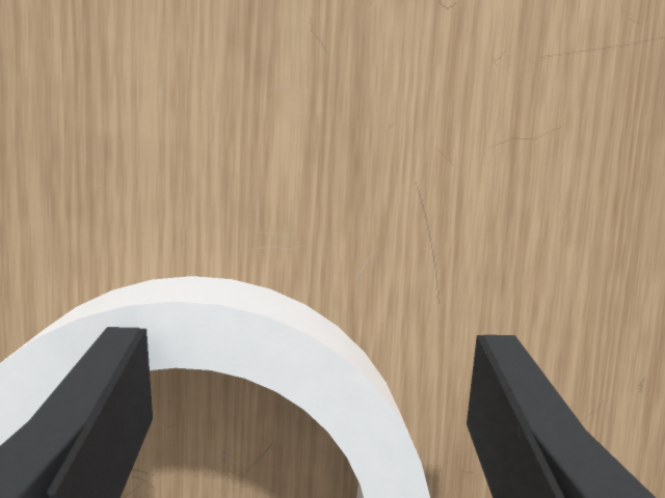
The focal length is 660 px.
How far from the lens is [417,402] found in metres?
0.16

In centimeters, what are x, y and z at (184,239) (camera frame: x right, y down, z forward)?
(-3.3, -0.2, 14.6)

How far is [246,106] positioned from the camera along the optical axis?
0.14 metres

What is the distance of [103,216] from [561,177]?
102 mm

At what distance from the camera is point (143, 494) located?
6.09 inches

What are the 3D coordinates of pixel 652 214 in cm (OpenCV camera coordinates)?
(7.4, -0.8, 15.3)

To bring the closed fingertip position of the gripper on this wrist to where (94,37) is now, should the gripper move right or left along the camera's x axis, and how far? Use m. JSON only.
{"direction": "left", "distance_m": 0.046}

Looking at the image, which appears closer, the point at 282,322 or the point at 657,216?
the point at 282,322

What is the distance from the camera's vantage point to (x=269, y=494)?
157 mm

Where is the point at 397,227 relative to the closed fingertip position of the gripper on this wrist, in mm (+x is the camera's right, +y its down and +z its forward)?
(19, -29, 24)

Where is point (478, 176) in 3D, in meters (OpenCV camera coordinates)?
(0.033, -0.016, 0.148)

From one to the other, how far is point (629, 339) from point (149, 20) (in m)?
0.13

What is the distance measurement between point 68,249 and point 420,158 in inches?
3.15

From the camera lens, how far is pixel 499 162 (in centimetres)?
14.8

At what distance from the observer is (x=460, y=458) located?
0.521 feet

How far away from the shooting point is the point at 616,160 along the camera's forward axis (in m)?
0.15

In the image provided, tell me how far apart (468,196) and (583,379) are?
53mm

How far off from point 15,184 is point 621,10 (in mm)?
137

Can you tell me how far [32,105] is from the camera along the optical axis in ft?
0.46

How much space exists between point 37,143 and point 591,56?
12.2 cm

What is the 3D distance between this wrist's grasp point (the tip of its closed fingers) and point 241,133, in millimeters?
55

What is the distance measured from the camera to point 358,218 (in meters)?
0.15
